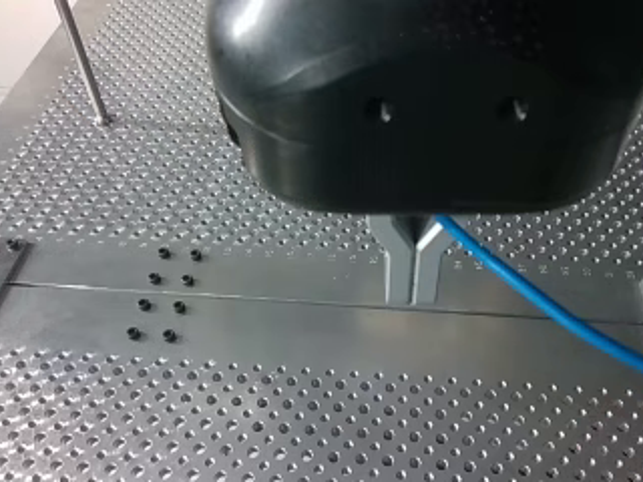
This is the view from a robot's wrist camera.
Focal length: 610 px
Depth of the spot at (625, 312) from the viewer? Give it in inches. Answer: Its depth is about 20.6 in.
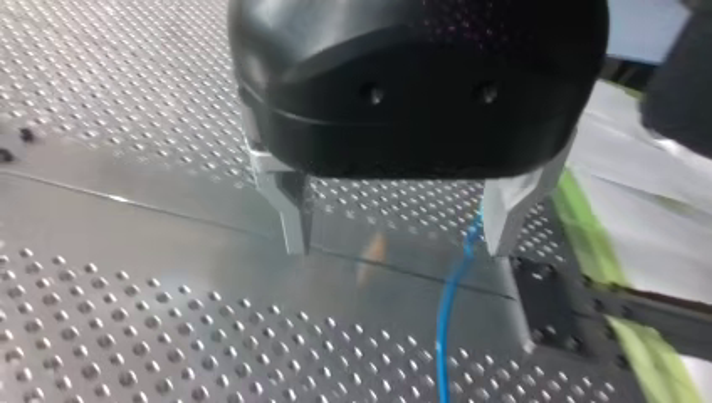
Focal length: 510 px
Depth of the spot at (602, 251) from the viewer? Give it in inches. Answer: Its depth is about 21.0 in.
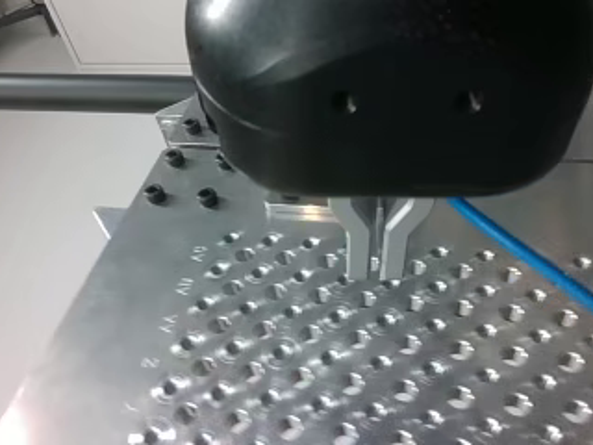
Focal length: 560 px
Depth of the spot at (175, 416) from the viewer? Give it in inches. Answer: Its depth is about 8.4 in.
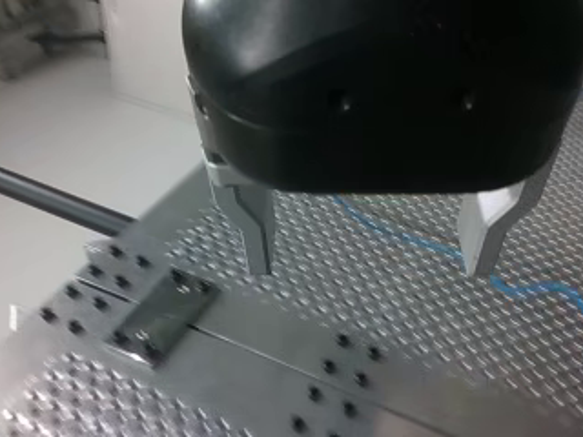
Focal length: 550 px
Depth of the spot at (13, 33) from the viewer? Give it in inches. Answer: Its depth is about 80.0 in.
